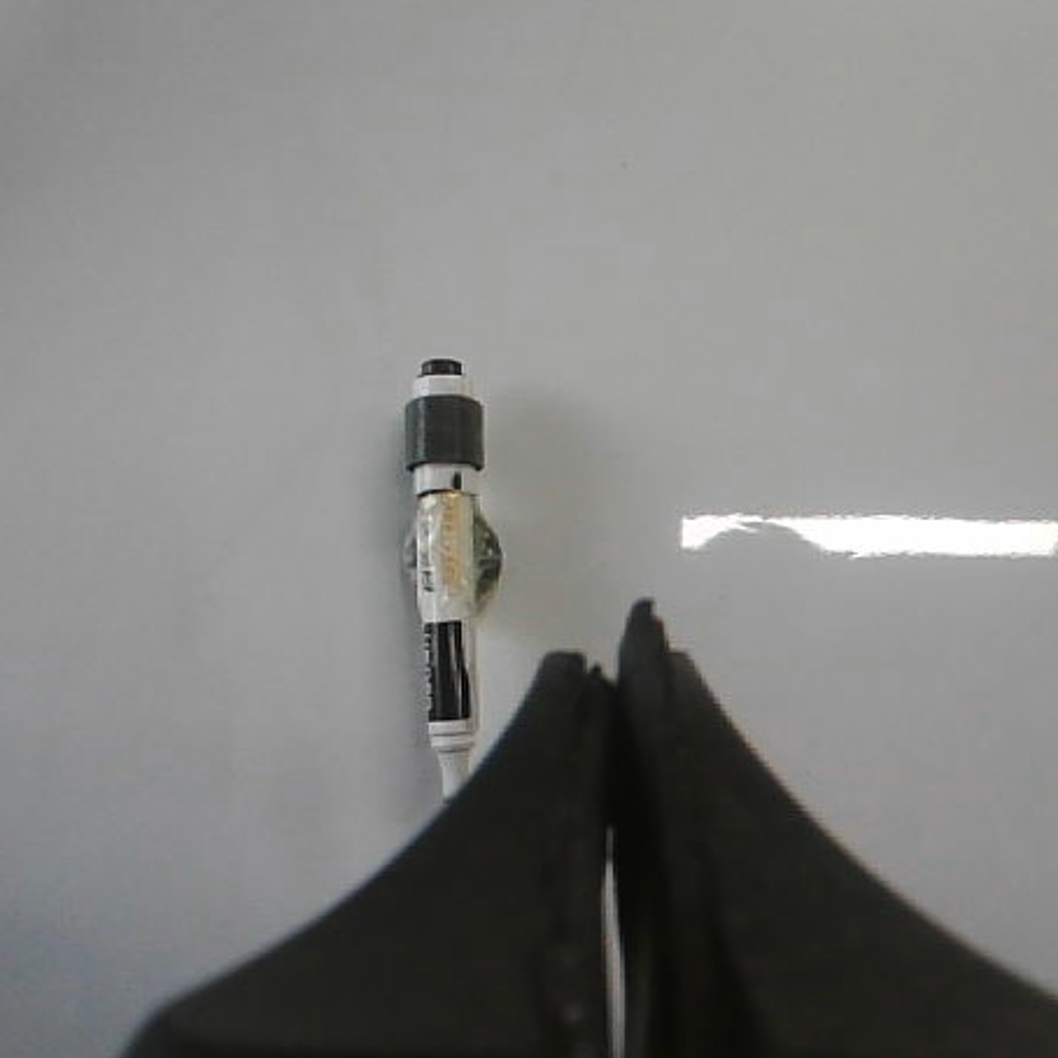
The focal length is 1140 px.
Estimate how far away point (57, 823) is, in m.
0.35
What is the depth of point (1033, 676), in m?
0.36
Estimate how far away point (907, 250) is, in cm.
39.1
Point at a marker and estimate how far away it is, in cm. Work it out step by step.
Location: (441, 418)
Opposite edges: (414, 580), (482, 576)
Size in the image = sqrt((482 - 414)**2 + (580 - 576)**2) = 68 px
True size ~ 2.1 cm
Distance = focal length * true size / size in the image = 1140 * 2.1 / 68 = 35.2 cm
